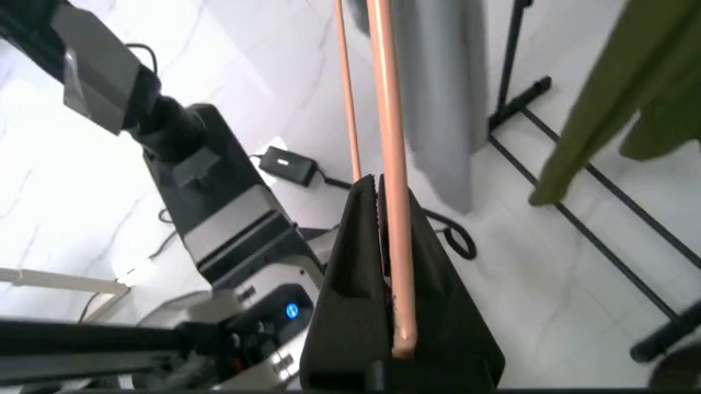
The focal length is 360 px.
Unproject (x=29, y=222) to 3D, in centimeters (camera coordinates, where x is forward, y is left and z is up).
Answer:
(154.9, 142.9, -12.3)

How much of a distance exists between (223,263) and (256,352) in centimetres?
13.3

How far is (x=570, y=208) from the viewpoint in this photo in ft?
3.35

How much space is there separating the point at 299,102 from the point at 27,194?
1.37 metres

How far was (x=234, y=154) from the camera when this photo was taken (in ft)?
1.85

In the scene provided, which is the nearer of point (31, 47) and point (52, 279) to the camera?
point (31, 47)

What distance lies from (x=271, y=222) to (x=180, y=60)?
152.5 centimetres

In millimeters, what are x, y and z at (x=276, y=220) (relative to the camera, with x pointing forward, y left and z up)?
(515, 105, -36)

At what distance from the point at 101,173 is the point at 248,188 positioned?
4.558 feet

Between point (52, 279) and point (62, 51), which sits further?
point (52, 279)

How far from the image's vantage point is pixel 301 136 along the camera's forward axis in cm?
136.0

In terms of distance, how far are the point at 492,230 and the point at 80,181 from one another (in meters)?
1.72

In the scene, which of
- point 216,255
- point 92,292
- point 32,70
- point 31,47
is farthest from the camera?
point 32,70

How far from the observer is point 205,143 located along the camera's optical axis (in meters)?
0.57

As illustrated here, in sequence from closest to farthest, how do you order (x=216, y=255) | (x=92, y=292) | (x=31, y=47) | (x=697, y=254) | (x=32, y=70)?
(x=31, y=47), (x=216, y=255), (x=697, y=254), (x=92, y=292), (x=32, y=70)

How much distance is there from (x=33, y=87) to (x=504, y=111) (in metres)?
2.40

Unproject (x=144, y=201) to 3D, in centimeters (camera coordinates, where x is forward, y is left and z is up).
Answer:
(142.8, 83.5, -2.6)

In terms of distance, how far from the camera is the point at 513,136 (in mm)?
1140

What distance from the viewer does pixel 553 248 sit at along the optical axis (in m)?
1.00

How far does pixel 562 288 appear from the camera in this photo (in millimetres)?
963

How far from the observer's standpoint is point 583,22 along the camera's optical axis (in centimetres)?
120.1

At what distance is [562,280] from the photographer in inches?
38.13

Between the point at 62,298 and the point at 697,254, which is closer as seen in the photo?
the point at 697,254
